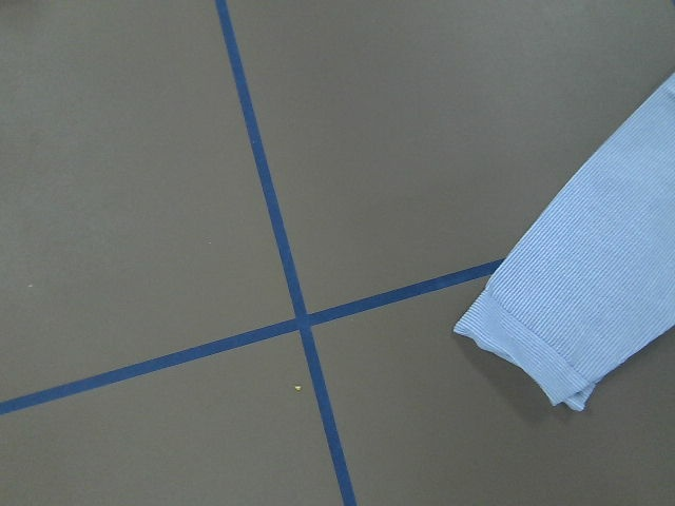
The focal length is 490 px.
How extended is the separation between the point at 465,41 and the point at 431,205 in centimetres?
15.5

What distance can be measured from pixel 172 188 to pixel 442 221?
23.4 centimetres

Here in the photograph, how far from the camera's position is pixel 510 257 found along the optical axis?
406 millimetres

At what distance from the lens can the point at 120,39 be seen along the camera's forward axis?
449 millimetres

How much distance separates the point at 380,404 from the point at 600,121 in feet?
1.009

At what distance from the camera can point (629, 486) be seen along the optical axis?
1.243 ft

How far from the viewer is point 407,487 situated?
1.259 ft

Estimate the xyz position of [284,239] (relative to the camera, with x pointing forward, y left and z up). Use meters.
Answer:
(0.417, 0.046, 0.014)

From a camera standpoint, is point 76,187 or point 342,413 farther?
point 76,187

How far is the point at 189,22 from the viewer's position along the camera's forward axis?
450 millimetres

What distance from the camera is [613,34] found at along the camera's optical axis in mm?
437

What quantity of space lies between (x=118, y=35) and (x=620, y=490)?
57.5 cm

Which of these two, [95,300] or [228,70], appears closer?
[95,300]

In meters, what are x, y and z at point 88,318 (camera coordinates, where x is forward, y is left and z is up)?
(0.410, 0.209, -0.053)

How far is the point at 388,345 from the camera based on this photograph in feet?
1.317

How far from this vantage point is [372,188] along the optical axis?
0.422m

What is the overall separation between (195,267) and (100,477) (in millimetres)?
183

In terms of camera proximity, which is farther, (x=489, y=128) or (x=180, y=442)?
(x=489, y=128)

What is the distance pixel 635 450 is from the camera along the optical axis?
383 mm

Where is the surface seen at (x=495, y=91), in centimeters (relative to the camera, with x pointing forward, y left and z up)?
(43.2, -13.8, 14.5)

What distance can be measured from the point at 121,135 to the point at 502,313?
361 millimetres
